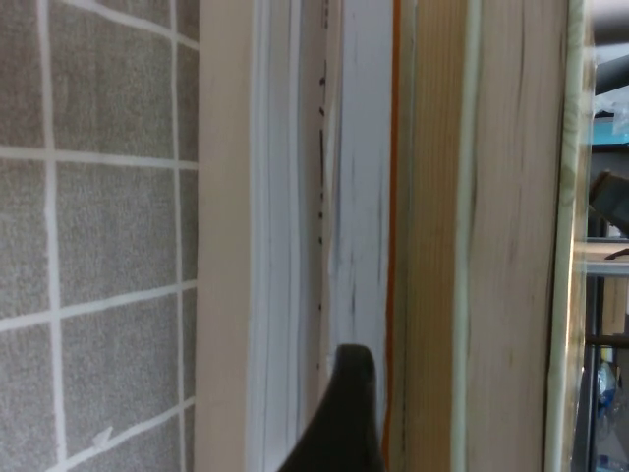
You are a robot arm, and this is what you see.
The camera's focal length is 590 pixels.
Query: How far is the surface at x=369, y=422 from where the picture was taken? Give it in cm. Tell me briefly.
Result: The surface at x=369, y=422 lies at roughly 8.4 cm from the camera.
